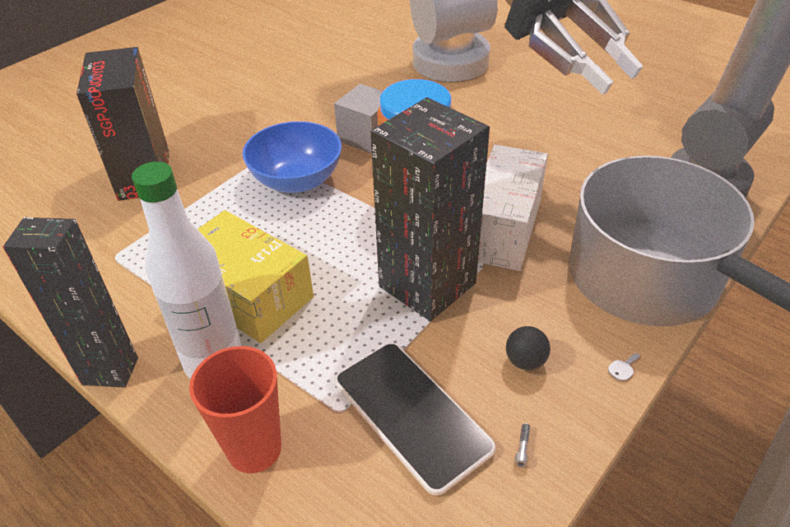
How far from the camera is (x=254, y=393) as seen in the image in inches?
23.76

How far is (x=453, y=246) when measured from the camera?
0.676 meters

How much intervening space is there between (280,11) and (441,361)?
847 mm

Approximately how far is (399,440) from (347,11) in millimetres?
902

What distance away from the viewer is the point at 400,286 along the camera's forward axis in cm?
72.3

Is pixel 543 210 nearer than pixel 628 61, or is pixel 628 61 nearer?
pixel 628 61

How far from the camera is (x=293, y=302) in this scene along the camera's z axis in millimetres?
719

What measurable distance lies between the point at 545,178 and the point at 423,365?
343 millimetres

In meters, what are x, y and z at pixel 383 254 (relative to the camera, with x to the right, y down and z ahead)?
(-0.011, -0.010, 0.712)

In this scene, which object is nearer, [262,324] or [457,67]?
[262,324]

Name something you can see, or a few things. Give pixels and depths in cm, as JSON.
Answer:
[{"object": "key", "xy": [622, 368], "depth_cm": 67.1}, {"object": "box", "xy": [429, 204], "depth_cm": 61.3}]

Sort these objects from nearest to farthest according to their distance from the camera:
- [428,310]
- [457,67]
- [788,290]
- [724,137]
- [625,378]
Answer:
[788,290]
[625,378]
[428,310]
[724,137]
[457,67]

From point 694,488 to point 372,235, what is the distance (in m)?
1.088

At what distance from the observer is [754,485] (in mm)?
1407

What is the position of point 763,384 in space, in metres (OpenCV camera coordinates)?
(0.901, 0.295, 1.684)

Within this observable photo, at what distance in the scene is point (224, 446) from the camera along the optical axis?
1.871 ft

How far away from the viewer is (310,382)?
0.668 meters

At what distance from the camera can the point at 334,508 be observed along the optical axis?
0.578 metres
